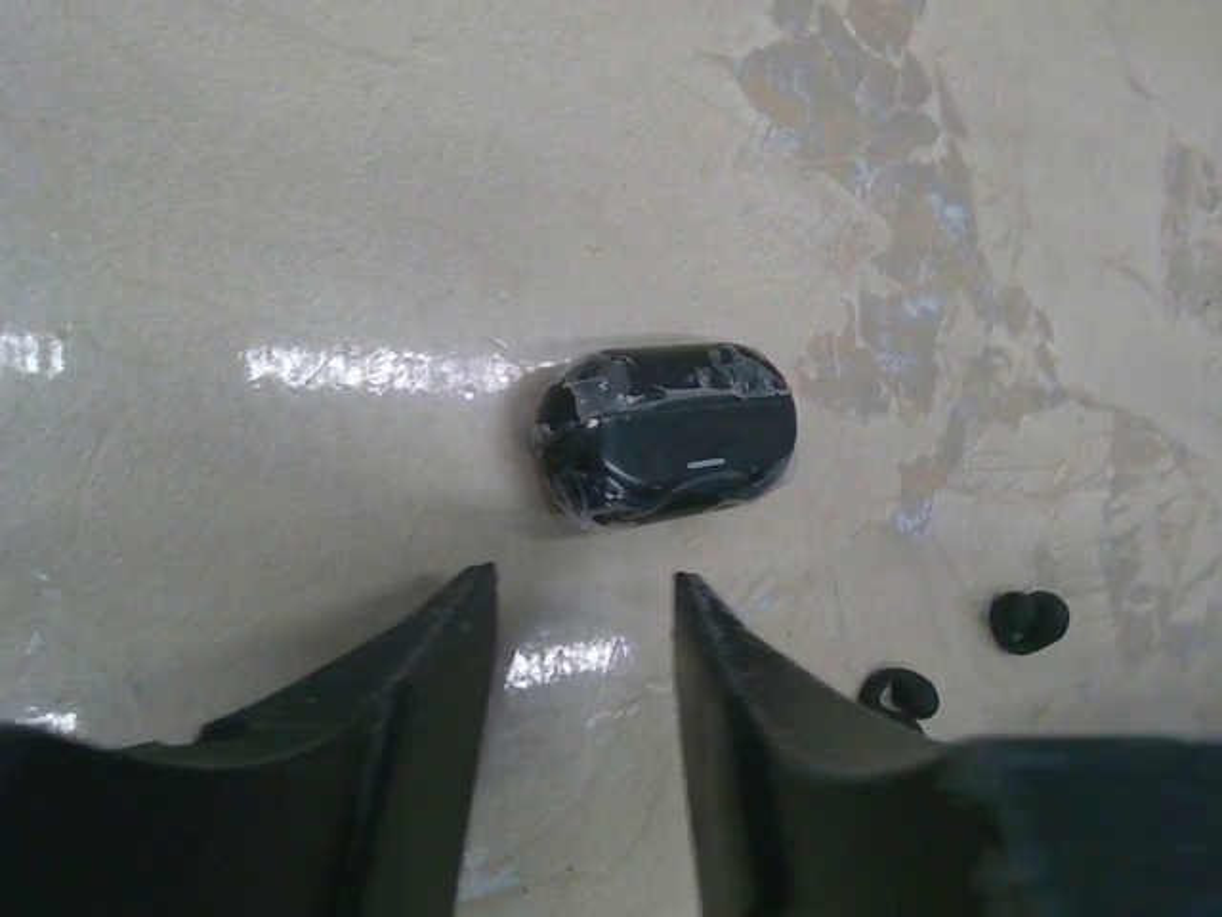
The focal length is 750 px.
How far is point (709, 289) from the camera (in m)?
0.196
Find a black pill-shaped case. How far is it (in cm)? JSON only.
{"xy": [646, 434], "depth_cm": 15.6}
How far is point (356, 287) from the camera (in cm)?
15.2
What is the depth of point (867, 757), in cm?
6.2
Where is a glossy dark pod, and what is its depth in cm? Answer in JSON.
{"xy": [1028, 621], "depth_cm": 24.5}
